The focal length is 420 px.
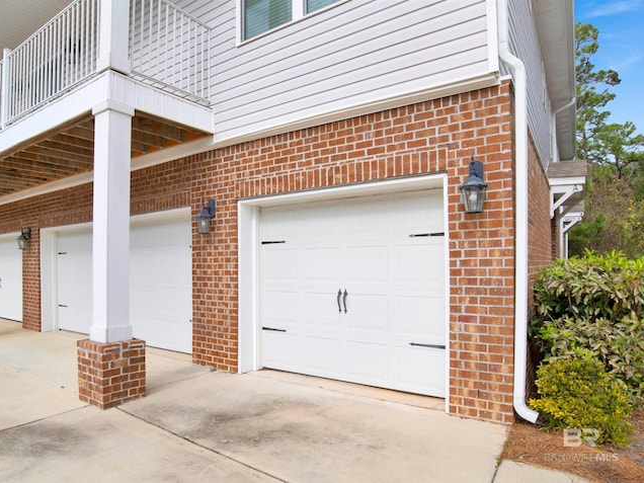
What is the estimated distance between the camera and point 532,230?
476cm

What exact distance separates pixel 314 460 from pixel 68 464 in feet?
5.75

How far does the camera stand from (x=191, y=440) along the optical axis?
334 centimetres

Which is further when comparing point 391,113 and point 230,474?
point 391,113

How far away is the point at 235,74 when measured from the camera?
5.38 metres

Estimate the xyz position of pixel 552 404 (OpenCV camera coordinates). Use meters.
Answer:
(1.81, 1.28, 3.30)

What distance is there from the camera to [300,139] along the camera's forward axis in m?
4.80

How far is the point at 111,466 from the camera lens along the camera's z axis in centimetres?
296

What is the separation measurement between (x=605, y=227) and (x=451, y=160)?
13.7 meters

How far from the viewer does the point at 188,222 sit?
20.6ft

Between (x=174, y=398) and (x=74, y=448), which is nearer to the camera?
(x=74, y=448)

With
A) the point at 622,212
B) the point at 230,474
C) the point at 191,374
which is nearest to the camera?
the point at 230,474

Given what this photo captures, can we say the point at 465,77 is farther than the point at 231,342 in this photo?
No

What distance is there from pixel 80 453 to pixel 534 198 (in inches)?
210

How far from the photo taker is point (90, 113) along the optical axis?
460cm

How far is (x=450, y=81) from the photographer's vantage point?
12.3 ft

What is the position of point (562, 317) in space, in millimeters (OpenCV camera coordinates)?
(2321, 732, 4067)

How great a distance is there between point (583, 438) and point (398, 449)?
138 cm

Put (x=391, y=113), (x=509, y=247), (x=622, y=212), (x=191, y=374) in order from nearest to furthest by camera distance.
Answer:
1. (x=509, y=247)
2. (x=391, y=113)
3. (x=191, y=374)
4. (x=622, y=212)

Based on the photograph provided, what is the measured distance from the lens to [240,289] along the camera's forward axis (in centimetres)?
526

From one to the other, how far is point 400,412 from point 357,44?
3.64 metres

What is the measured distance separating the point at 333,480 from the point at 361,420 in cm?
99

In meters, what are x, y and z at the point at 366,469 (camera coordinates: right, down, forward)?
(0.30, 1.54, 2.85)
